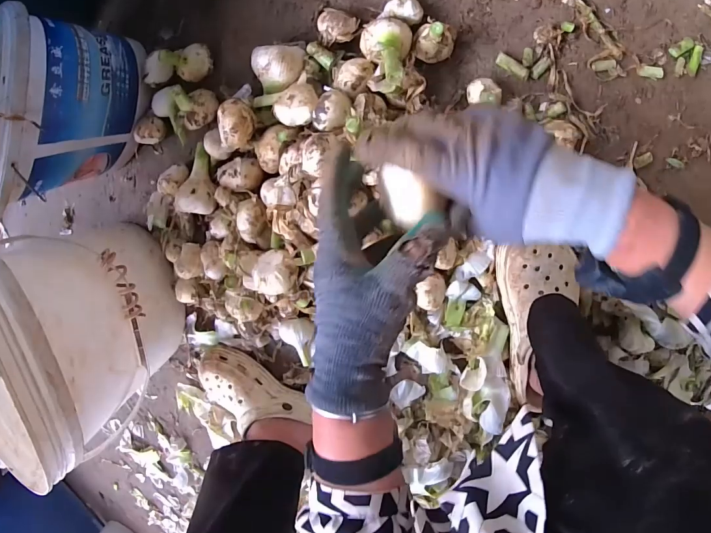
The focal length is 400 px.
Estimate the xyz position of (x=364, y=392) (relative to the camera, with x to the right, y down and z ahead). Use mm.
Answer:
(4, 85, 263)

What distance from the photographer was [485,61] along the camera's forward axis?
44.7cm

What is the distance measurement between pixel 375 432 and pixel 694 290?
0.248 metres

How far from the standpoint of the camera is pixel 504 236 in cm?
24.9

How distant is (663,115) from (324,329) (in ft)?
1.712

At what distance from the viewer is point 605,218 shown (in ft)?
0.700

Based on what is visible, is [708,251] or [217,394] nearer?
[708,251]

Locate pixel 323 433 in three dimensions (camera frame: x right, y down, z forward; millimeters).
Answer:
(-28, 118, 271)

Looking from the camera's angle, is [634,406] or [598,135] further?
[598,135]

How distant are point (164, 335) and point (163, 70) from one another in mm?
410

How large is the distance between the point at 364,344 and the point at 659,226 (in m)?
0.206

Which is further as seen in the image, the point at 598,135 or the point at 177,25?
the point at 177,25

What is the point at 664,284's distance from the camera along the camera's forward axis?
207mm

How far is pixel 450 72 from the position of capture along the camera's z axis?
462mm

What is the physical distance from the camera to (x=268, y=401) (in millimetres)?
558

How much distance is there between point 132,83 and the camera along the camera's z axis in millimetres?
490

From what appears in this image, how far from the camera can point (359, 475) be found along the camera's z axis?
0.859 ft

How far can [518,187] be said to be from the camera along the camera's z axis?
0.748 feet

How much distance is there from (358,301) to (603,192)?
170mm

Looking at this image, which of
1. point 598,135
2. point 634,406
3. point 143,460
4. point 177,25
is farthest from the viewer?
point 143,460

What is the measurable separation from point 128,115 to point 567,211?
59.6 centimetres

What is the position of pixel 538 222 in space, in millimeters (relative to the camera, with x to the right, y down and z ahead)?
(115, -28, 234)

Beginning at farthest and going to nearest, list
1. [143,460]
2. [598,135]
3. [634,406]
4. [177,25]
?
[143,460], [177,25], [598,135], [634,406]
